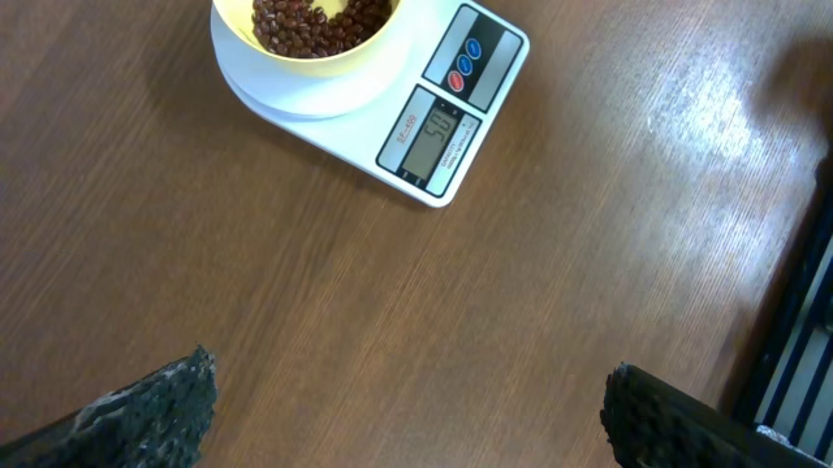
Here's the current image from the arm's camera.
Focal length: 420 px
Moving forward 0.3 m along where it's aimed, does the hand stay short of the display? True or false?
false
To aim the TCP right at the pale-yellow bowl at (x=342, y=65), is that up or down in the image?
Go up to aim at the pale-yellow bowl.
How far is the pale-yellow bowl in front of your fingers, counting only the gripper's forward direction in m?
0.222 m ahead.
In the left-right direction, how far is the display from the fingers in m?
It's 0.010 m right.
